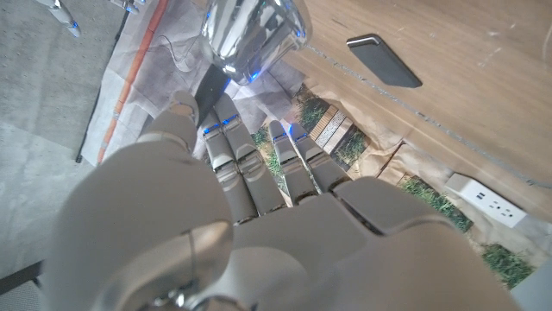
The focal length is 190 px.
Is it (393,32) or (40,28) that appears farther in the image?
(40,28)

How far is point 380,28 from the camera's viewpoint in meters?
0.197

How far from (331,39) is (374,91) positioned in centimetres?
14.2

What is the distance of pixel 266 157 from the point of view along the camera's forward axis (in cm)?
67.4

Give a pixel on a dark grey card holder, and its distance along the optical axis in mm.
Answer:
(385,61), 236 mm

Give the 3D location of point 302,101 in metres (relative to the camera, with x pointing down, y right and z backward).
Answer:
(-0.175, 0.100, -0.629)

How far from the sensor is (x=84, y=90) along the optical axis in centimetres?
83.3

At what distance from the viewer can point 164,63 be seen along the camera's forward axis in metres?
0.765

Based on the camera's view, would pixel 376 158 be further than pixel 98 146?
No

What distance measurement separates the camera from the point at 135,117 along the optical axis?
0.826m

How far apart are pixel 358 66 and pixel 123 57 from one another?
0.942 meters

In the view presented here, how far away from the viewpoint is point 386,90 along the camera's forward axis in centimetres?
32.8

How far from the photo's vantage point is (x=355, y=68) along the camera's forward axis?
32.8 centimetres

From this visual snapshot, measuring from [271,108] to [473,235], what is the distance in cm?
69.2

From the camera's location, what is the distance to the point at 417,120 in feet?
1.209

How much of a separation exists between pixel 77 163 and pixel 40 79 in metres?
0.426

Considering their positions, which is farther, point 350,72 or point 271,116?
point 271,116

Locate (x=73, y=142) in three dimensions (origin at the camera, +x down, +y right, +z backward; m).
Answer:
(-0.078, -0.936, -0.914)
